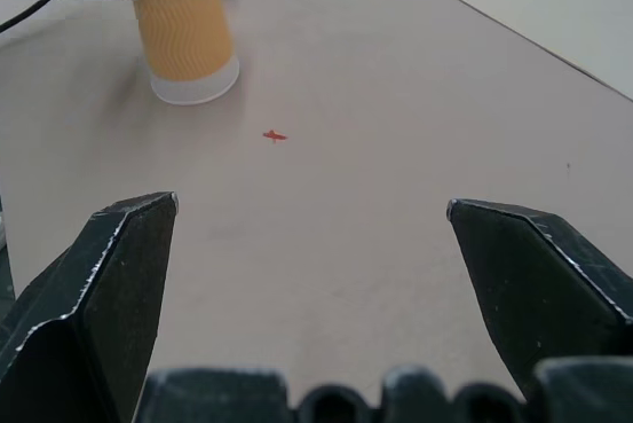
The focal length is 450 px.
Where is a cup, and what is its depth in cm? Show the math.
Position in the image: (179, 9)
Opposite edges: (141, 35), (225, 17)
Size in pixels = sqrt((225 - 141)^2 + (35 - 17)^2) = 86 px
Physical size ≈ 5.9 cm
Distance = focal length * physical size / size in pixels = 450 * 5.9 / 86 = 30.9 cm
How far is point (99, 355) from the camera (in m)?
0.061
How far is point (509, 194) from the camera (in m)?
0.268
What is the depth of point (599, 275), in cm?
6.3
